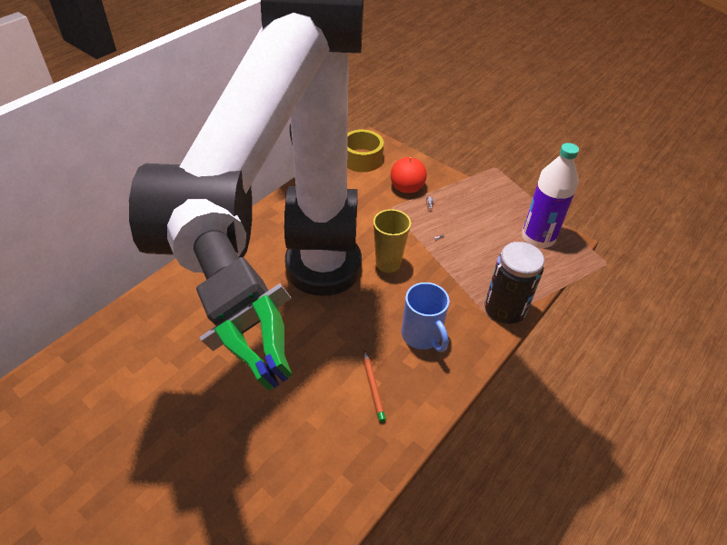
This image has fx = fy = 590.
Q: How much more depth does the spot at 616,297 have than the pen at 374,389? In millimetres, please.
A: It's 1178 millimeters deeper.
Q: what is distance of the spot at 232,222 to the camera
In millimetres, please.
A: I'd estimate 660 millimeters.
Q: How far away from the viewer does the bottle at 552,199 sit? In millimetres, please.
A: The depth is 1077 millimeters.
Q: Give an estimate of the distance between the mug at 425,325 and the bottle at 552,199. In millimetres, please.
A: Estimated: 354 millimeters.
